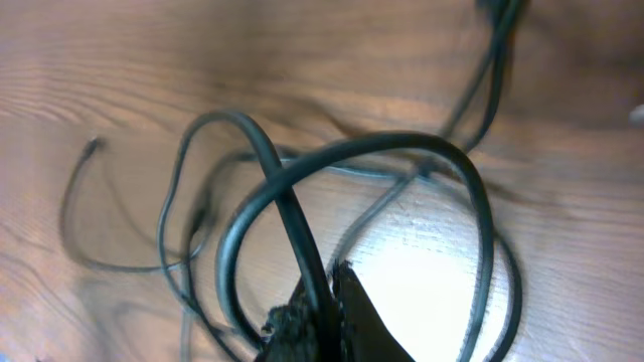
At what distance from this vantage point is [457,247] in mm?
174

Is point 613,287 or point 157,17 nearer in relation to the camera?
point 613,287

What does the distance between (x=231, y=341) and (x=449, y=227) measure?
20.4cm

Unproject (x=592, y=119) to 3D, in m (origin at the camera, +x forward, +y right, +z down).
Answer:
(0.140, 0.119, -0.026)

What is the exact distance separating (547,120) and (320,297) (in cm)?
13.8

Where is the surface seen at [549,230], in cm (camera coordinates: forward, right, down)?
(15.1, 10.8, 2.4)

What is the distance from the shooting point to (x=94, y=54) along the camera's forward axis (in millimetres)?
359

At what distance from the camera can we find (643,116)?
132mm

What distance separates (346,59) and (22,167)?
555 millimetres

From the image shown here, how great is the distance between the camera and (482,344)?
0.17 m

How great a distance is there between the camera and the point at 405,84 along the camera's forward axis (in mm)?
182

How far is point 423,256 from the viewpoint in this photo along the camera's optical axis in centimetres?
18.3

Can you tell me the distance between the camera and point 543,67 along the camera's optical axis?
148mm

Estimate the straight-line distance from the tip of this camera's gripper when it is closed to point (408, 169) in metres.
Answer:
0.11

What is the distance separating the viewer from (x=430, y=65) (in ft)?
0.57

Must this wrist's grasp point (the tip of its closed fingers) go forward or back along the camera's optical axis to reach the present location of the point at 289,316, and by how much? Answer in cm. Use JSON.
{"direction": "back", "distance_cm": 2.4}

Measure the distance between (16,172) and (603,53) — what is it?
2.299 ft

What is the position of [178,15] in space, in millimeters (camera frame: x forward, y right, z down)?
(279, -121, -141)

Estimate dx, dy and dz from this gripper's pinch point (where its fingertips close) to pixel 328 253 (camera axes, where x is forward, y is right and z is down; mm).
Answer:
(121, 7, 14)

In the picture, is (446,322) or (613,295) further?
(446,322)

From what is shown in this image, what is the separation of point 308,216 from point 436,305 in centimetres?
9.5

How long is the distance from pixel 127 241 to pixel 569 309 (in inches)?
14.90

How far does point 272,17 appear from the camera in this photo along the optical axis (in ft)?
0.74

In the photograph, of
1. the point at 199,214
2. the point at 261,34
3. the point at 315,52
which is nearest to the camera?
the point at 315,52

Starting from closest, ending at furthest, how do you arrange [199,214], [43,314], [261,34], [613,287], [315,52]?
[613,287]
[315,52]
[261,34]
[199,214]
[43,314]

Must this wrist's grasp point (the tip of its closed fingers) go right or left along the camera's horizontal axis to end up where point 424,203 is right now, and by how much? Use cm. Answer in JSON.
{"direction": "right", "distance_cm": 5.9}
